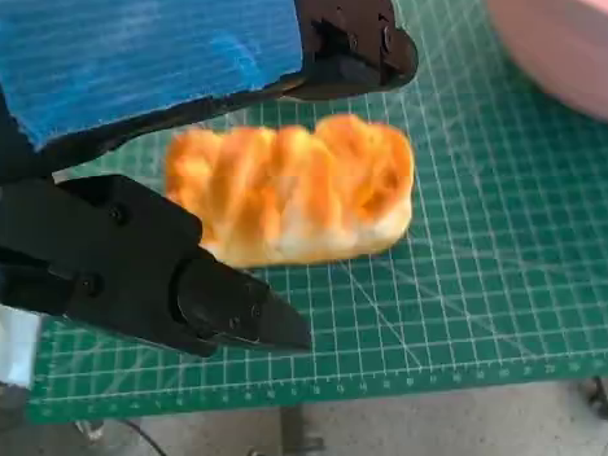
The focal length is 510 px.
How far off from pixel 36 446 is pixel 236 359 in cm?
79.1

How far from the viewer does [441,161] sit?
256 mm

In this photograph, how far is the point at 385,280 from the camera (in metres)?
0.231

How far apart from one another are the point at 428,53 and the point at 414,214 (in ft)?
0.347

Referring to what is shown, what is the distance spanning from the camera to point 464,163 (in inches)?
10.03

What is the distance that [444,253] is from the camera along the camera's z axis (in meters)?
0.234

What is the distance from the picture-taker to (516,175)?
249 millimetres

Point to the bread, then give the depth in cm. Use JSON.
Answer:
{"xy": [292, 191], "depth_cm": 20.0}

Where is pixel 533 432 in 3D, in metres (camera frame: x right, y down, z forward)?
(0.363, 0.323, 0.795)

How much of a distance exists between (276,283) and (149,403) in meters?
0.073

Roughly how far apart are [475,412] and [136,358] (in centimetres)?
72.8

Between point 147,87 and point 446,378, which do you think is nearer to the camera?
point 147,87

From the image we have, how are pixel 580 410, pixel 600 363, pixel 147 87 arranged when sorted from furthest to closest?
pixel 580 410
pixel 600 363
pixel 147 87

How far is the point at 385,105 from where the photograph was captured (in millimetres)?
275

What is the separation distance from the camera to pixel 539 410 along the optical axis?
0.808 m

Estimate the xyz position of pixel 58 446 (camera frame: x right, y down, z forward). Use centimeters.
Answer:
(-39.5, 35.3, 82.7)

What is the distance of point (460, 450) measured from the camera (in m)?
0.792
